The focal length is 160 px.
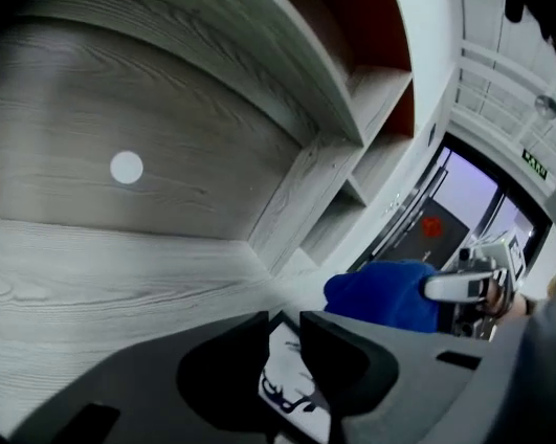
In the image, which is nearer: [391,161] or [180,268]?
[180,268]

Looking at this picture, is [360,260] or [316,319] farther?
[360,260]

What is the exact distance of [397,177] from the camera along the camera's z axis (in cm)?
102.6

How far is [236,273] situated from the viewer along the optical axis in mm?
299

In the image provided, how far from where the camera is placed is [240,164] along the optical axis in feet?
0.976

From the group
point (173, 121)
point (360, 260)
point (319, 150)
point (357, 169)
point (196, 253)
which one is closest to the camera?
point (173, 121)

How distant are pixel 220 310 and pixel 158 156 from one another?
0.827 feet

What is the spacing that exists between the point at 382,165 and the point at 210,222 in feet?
1.787

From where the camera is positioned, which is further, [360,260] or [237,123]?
[360,260]

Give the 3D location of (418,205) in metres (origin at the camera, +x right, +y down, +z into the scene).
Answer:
(2.452, -0.349, 2.222)

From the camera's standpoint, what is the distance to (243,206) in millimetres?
362

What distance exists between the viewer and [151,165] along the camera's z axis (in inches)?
8.07

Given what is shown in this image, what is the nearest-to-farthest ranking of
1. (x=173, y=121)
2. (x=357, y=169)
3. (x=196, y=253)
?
(x=173, y=121) → (x=196, y=253) → (x=357, y=169)

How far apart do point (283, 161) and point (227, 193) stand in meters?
0.141

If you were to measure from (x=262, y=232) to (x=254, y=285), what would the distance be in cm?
14.1

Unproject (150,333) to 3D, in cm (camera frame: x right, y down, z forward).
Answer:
(-14.8, 12.2, 12.6)

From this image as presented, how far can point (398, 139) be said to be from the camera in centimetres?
43.1

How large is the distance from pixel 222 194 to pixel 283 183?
145 mm

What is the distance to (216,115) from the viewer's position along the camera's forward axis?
22.0 cm

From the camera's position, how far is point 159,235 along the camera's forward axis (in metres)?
0.268

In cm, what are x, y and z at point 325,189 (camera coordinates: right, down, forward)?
(9.3, -6.7, 30.5)

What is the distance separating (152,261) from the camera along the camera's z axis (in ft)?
0.691

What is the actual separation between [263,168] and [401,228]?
343.1 centimetres
